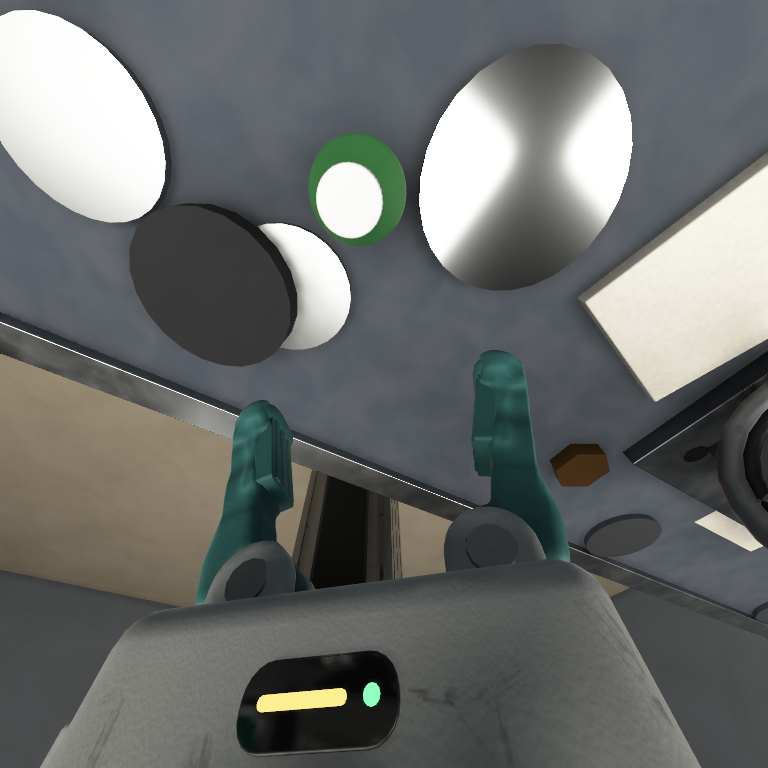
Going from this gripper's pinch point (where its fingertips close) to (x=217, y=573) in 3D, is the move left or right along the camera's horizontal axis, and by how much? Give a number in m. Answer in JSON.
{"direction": "left", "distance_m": 0.034}

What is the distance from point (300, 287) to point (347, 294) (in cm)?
4.1

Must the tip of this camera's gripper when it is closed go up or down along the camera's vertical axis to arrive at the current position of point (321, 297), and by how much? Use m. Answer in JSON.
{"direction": "up", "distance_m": 0.081}

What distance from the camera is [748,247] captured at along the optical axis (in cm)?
25.1

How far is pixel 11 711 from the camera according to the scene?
1.722m

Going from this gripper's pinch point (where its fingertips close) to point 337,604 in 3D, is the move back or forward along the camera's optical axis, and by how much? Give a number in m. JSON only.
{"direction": "back", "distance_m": 0.079}

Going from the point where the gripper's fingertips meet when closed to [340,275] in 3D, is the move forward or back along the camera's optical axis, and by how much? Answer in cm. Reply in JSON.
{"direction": "forward", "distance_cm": 14.4}

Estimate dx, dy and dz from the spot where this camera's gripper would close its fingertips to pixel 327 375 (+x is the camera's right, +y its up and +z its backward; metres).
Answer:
(-0.057, 0.014, -0.209)

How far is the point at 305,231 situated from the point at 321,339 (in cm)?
9.3

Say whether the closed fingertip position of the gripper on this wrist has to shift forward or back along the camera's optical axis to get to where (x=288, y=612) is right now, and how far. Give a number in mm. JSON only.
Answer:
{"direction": "back", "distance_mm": 78}

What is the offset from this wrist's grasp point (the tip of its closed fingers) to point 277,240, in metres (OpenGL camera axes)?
(-0.082, 0.120, -0.128)

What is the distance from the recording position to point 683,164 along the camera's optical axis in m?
0.233

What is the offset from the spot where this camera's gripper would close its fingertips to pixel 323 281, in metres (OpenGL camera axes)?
(-0.049, 0.093, -0.147)

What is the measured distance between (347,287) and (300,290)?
0.134 feet

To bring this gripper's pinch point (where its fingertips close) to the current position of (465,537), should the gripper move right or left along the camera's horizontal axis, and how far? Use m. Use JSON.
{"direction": "right", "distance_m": 0.019}

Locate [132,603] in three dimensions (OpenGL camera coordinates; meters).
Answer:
(-1.808, -1.578, -2.272)

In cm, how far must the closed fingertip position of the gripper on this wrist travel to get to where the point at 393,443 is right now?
27.4

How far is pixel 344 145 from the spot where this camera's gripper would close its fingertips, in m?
0.130

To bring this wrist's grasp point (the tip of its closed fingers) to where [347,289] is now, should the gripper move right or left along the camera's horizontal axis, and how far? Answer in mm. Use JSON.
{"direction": "left", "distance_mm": 29}

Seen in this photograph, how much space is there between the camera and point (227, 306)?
10.29 inches
